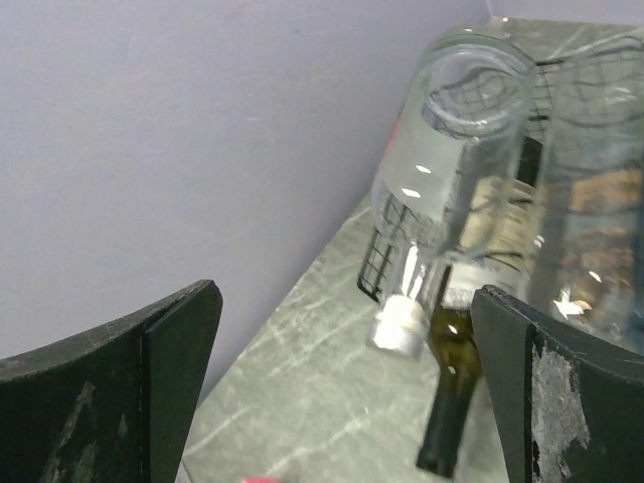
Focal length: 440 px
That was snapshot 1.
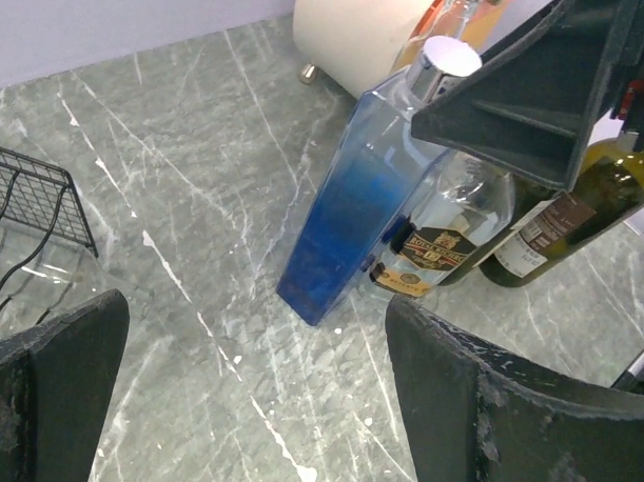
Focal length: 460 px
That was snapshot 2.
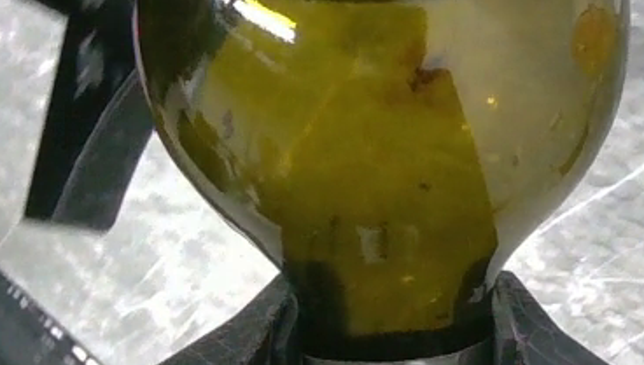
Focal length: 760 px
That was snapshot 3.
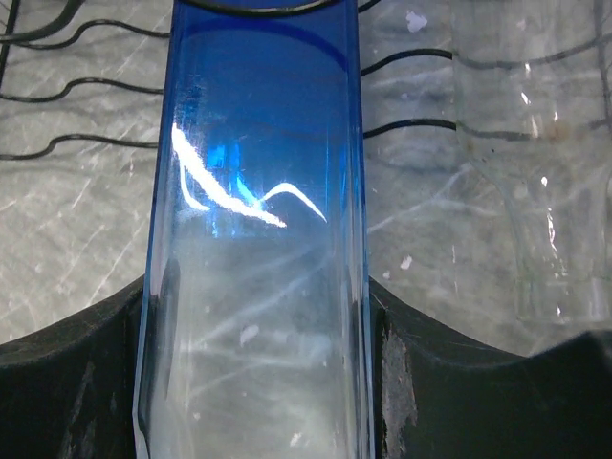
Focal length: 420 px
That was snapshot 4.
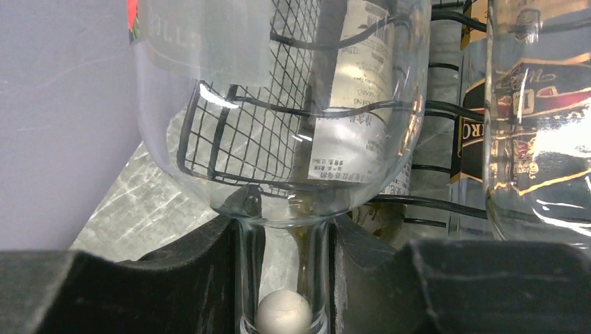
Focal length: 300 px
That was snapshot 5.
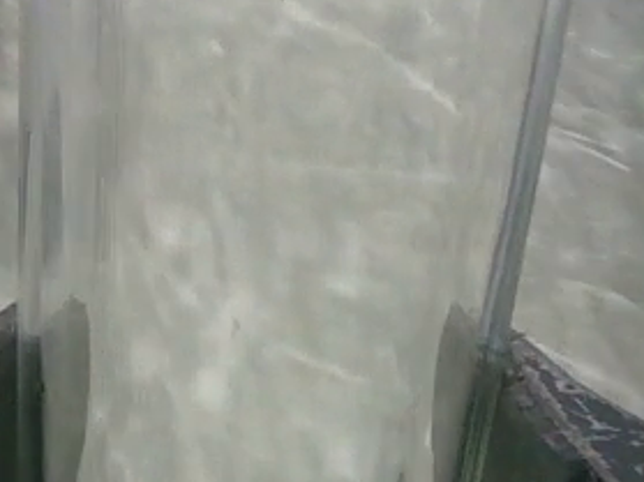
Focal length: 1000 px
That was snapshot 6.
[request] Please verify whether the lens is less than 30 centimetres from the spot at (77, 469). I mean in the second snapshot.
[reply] Yes
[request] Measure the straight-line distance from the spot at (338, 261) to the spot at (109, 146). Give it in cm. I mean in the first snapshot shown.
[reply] 27.0 centimetres
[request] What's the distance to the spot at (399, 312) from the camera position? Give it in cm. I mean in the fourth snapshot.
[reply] 10.3 centimetres
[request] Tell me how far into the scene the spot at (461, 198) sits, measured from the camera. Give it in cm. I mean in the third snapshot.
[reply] 9.5 centimetres
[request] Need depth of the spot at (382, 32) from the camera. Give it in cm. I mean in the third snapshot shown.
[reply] 8.6 centimetres
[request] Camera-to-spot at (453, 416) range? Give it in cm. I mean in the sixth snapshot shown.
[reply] 12.9 centimetres
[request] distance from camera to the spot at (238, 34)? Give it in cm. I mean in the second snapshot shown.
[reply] 70.3 centimetres
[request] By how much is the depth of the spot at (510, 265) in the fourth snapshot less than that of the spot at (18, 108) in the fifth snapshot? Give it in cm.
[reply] 6.7 centimetres
